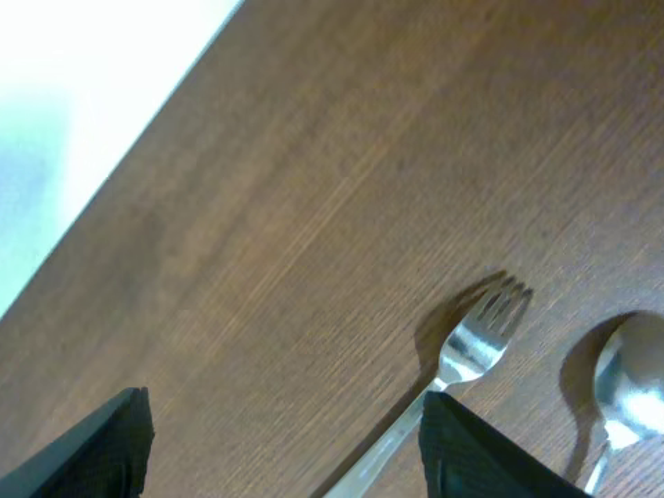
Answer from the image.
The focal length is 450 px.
TCP-closest the spoon @ (642,367) or the fork @ (473,347)	fork
